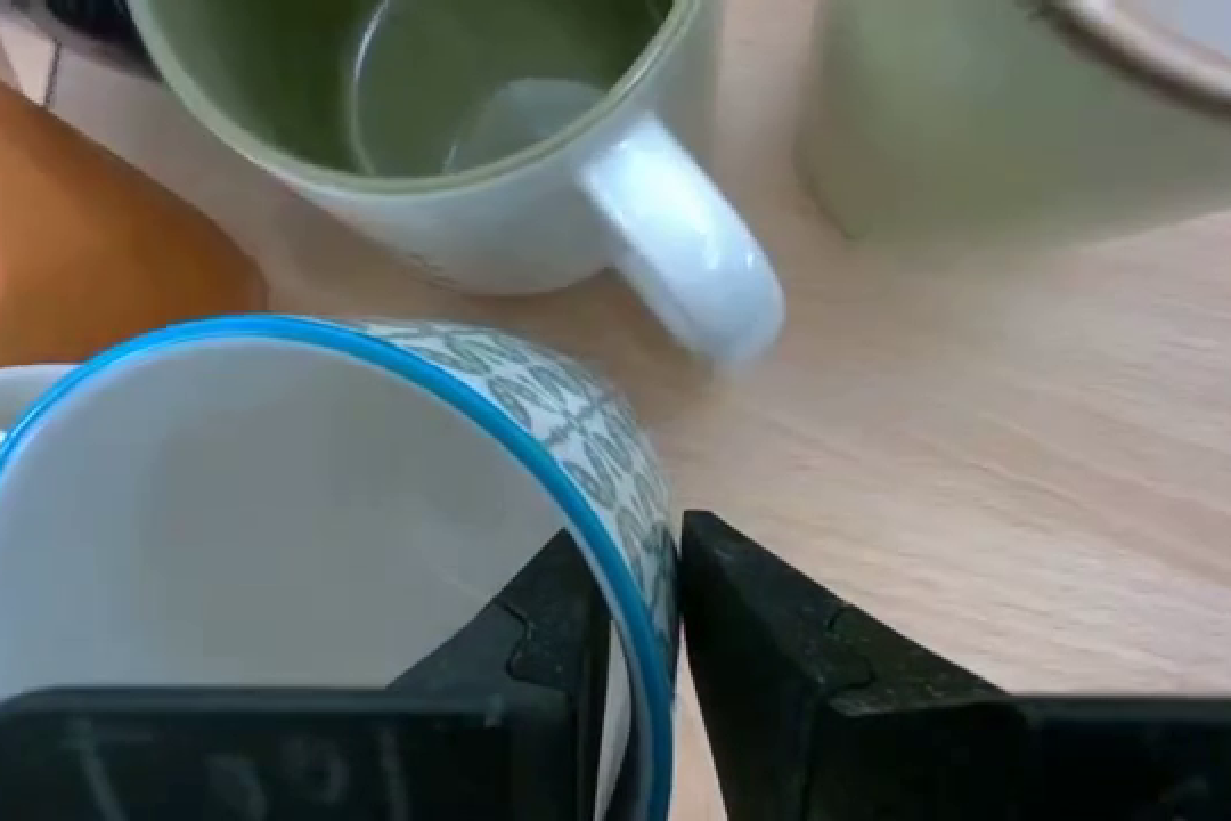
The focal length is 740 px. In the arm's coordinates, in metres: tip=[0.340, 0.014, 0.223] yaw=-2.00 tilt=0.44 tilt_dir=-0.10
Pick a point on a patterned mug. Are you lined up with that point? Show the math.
Patterned mug: pixel (108, 489)
Spot straight below the gripper: (644, 541)
Error right in the image ~ -0.072 m
Error up in the image ~ 0.008 m
Image right, in the arm's axes = (cos(yaw), sin(yaw)) = (cos(-2.00), sin(-2.00)) = (-0.416, -0.909)
Image up, in the arm's axes = (-sin(yaw), cos(yaw)) = (0.909, -0.416)
Move = error right * image right + error up * image up = -0.072 * (-0.416, -0.909) + 0.008 * (0.909, -0.416) = (0.037, 0.062) m
Goal = tip + move = (0.340, 0.014) + (0.037, 0.062) = (0.377, 0.076) m
Length of the move = sqrt(0.037**2 + 0.062**2) = 0.072 m
Lined up (within 0.02 m)? 0.072 >= 0.02, so no
